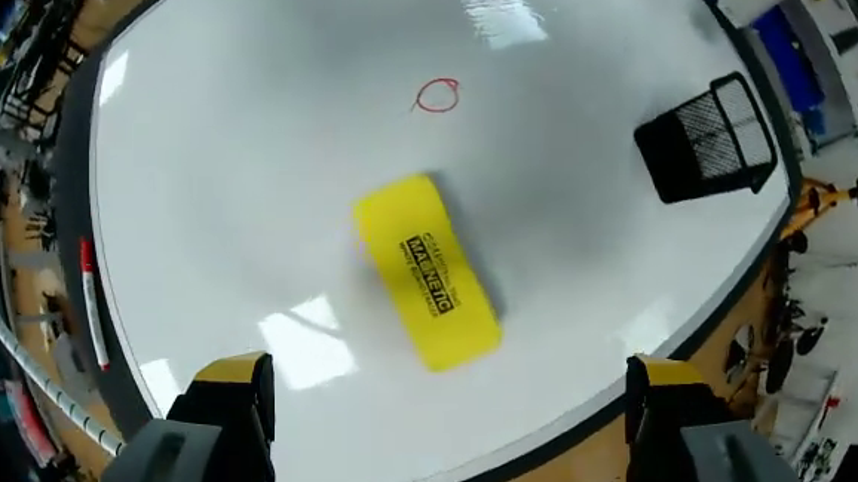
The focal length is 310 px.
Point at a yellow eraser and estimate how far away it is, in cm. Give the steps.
Location: (404, 226)
Edges: (386, 186), (467, 359)
Span in pixels = √((467 − 386)² + (359 − 186)²) = 191 px
True span ≈ 10.9 cm
Distance from the camera = focal length × true span / span in pixels = 310 × 10.9 / 191 = 17.7 cm
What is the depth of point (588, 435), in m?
0.203
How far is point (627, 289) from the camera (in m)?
0.213
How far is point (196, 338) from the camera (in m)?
0.168
